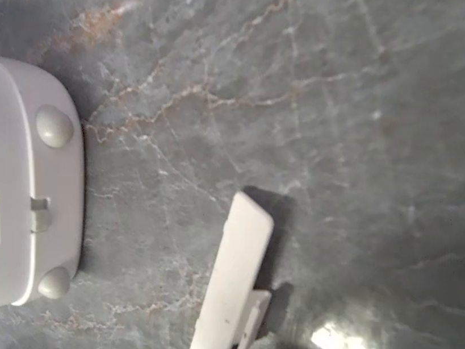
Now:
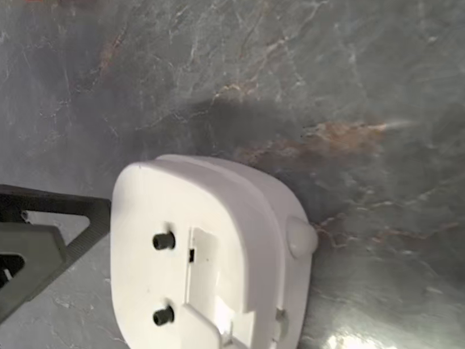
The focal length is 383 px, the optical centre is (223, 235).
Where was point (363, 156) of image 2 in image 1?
[110, 43]
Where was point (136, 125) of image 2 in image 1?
out of view
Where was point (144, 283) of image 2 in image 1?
out of view
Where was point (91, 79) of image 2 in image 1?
out of view
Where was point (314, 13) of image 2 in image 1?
out of view
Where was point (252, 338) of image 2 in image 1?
out of view
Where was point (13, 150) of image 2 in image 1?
out of view
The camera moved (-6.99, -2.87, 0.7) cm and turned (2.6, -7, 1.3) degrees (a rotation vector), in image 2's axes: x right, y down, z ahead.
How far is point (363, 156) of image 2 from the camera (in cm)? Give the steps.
Match in image 1: (110, 43)
Lens distortion: small, but non-square pixels can throw off triangulation
Estimated depth ≈ 12.8 cm
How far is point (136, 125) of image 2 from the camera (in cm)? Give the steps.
Match in image 1: out of view, so can't triangulate
Estimated depth ≈ 22.0 cm
